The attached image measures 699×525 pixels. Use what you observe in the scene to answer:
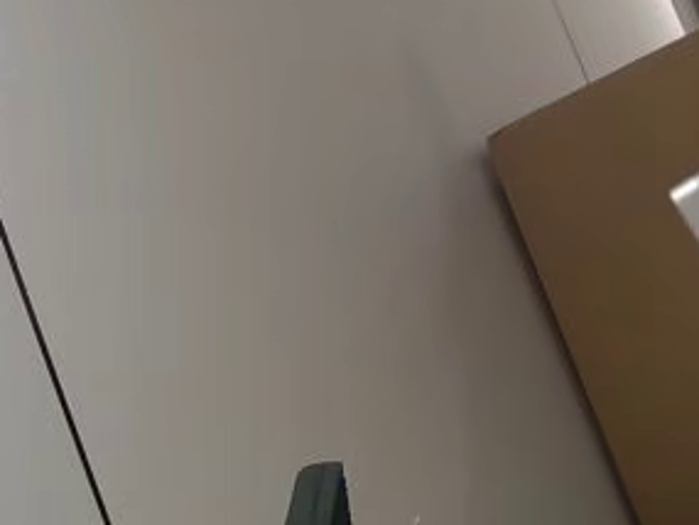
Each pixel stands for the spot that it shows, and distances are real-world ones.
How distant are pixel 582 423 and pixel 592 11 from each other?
2.376 ft

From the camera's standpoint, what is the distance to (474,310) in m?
0.923

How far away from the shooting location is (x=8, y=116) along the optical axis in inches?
24.23

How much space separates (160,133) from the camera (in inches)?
27.56

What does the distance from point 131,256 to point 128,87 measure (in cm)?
12.5

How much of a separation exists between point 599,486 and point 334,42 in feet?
1.695

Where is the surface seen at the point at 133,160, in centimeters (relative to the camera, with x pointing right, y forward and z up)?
(-14.3, 67.6, 7.0)

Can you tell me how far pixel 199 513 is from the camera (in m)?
0.629

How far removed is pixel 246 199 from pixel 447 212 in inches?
10.35

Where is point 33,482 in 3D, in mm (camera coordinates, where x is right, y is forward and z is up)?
(-165, 559, -115)

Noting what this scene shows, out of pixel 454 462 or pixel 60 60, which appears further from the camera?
pixel 454 462

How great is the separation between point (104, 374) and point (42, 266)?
7.3 centimetres

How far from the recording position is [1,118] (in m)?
0.611

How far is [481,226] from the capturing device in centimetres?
98.2

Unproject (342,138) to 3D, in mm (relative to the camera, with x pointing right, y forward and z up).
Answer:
(-5, 854, 109)

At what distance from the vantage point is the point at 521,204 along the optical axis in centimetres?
102.7

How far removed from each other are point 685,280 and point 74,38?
1.974ft

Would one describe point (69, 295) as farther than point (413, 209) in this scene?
No

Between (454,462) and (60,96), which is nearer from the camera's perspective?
(60,96)

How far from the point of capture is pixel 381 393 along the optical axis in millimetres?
786

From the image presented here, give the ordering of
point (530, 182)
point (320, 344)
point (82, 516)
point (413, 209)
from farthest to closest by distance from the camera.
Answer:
point (530, 182), point (413, 209), point (320, 344), point (82, 516)

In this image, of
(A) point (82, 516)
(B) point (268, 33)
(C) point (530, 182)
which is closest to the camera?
(A) point (82, 516)

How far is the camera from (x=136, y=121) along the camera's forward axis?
68.6cm
